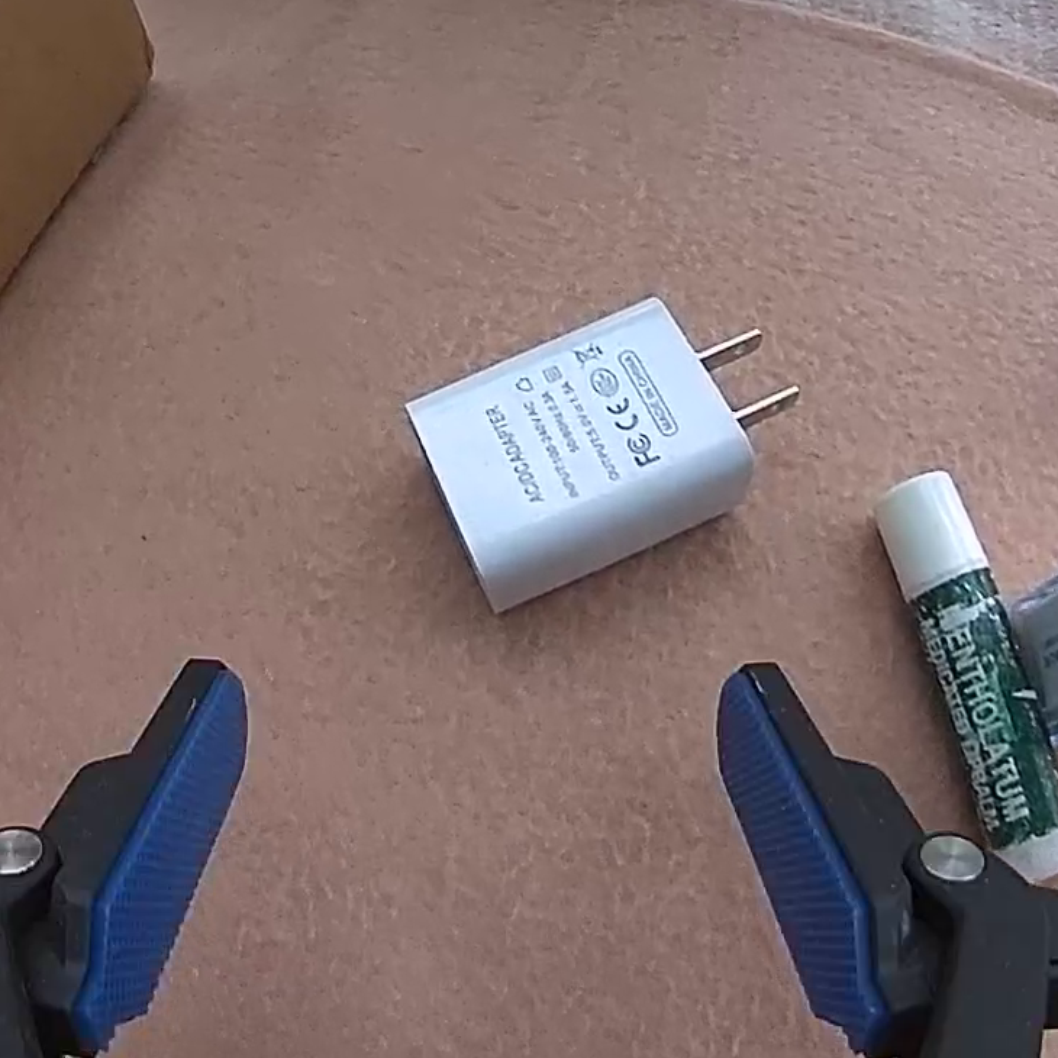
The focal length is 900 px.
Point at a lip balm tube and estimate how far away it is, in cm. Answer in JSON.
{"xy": [981, 684], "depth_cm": 12.1}
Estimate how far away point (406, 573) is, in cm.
15.5
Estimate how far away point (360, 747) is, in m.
0.142
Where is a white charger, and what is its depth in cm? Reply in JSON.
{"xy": [579, 452], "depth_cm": 13.7}
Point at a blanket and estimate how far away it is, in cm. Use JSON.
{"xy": [474, 134], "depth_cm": 19.9}
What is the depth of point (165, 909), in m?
0.082
